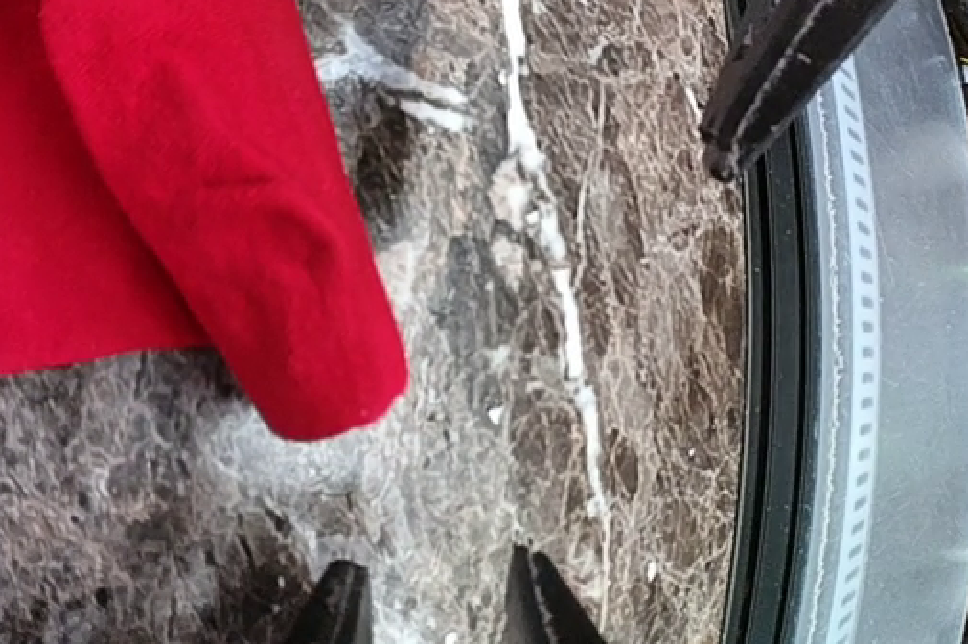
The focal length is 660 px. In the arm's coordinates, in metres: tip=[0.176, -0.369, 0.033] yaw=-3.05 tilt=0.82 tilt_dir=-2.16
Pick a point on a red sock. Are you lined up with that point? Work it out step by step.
Red sock: pixel (39, 173)
Spot straight below the gripper: (369, 545)
Offset right in the image ≈ -0.057 m
Offset up in the image ≈ 0.058 m
Image right, in the arm's axes = (cos(yaw), sin(yaw)) = (cos(-3.05), sin(-3.05)) = (-0.996, -0.091)
Image up, in the arm's axes = (-sin(yaw), cos(yaw)) = (0.091, -0.996)
Move = offset right × image right + offset up × image up = -0.057 × (-0.996, -0.091) + 0.058 × (0.091, -0.996) = (0.062, -0.053) m
Goal = tip + move = (0.176, -0.369) + (0.062, -0.053) = (0.238, -0.422) m
Distance to move = √(0.062² + (-0.053)²) = 0.082 m
Lined up (within 0.02 m)? 0.082 ≥ 0.02, so no
